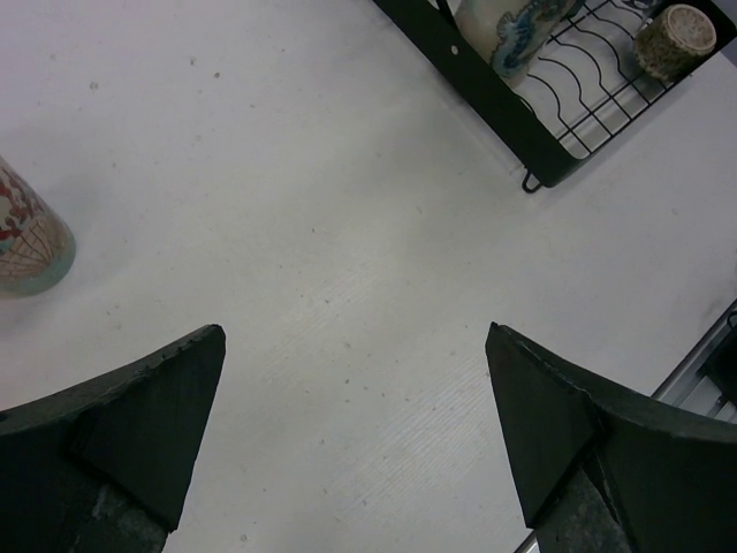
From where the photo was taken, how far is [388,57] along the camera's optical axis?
46.3cm

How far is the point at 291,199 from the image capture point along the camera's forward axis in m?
0.402

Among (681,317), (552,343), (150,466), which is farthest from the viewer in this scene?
(681,317)

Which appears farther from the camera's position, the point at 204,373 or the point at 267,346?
the point at 267,346

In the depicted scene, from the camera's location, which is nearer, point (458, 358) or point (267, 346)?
point (267, 346)

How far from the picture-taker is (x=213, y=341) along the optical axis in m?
0.142

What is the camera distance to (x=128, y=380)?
0.322ft

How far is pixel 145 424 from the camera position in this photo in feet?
0.330

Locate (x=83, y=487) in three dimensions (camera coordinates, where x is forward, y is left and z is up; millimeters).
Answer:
(81, 53, -38)

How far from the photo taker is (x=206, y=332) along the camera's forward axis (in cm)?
13.8

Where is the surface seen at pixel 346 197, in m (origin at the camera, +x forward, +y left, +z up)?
(0.411, 0.027, 0.076)

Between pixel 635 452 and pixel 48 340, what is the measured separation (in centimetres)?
39.4

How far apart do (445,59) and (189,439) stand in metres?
0.409

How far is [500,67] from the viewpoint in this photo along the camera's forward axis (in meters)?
0.409

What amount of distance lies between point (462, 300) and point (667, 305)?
21.4 cm

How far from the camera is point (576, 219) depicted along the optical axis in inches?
17.66

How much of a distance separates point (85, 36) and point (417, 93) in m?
0.316

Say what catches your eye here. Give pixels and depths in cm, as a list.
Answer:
- patterned cup (23, 236): 28.5 cm
